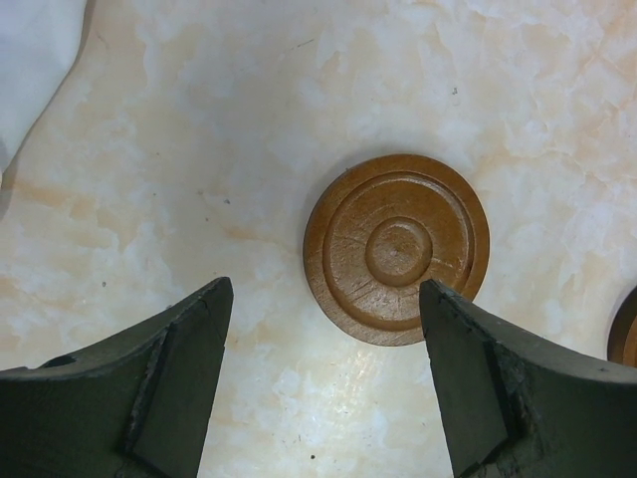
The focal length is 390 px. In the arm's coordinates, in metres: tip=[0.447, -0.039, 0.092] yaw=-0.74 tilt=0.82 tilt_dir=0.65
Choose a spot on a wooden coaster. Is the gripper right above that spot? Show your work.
Wooden coaster: pixel (399, 223)
Spot straight below the gripper: (305, 267)
Gap right in the picture: about 0.055 m
Gap up in the picture: about 0.023 m
Picture right, in the arm's axes = (cos(yaw), sin(yaw)) = (cos(-0.74), sin(-0.74)) = (0.738, -0.674)
Picture up, in the arm's axes = (-sin(yaw), cos(yaw)) = (0.674, 0.738)
Move = gap right * picture right + gap up * picture up = 0.055 * (0.738, -0.674) + 0.023 * (0.674, 0.738) = (0.056, -0.020) m
New position = tip + move = (0.447, -0.039) + (0.056, -0.020) = (0.503, -0.059) m
Distance to move = sqrt(0.056^2 + (-0.020)^2) = 0.059 m
Lined up (within 0.02 m)? 0.059 >= 0.02, so no
